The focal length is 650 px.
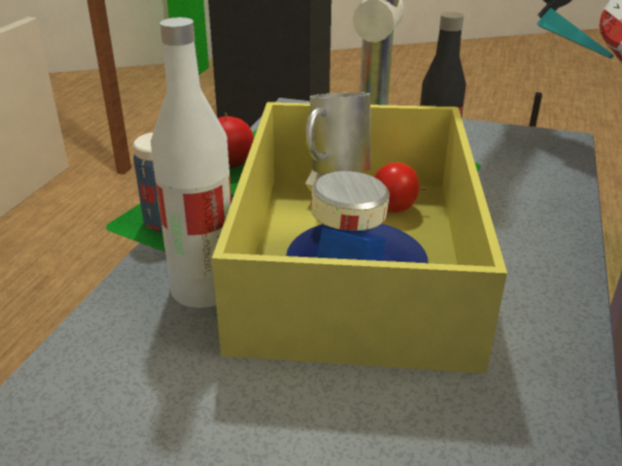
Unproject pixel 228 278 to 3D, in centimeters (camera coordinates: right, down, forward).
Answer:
(-7.6, 4.2, 60.0)

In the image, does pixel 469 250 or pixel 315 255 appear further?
pixel 315 255

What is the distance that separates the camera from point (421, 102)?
92.8cm

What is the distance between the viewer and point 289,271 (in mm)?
590

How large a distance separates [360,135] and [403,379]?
0.329 metres

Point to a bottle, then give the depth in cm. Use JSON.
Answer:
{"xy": [189, 171], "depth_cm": 62.6}

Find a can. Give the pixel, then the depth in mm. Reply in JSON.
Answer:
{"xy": [349, 201], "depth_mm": 694}

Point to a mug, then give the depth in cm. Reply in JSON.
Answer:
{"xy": [339, 132], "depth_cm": 81.8}

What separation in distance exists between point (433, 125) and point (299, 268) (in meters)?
0.401

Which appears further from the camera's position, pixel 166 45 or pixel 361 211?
pixel 361 211

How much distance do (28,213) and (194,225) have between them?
212.8 cm

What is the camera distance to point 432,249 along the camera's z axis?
812 mm

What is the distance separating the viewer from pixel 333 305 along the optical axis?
60.7 cm

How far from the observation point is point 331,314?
2.011 feet

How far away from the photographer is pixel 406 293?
0.593 meters

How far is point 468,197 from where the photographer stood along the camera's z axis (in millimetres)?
728

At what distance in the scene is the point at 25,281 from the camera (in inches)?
85.22

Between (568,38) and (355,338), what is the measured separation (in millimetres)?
595

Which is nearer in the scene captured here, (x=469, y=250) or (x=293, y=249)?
(x=469, y=250)

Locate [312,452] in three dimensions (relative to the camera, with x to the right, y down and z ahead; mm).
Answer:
(1, 187, 557)
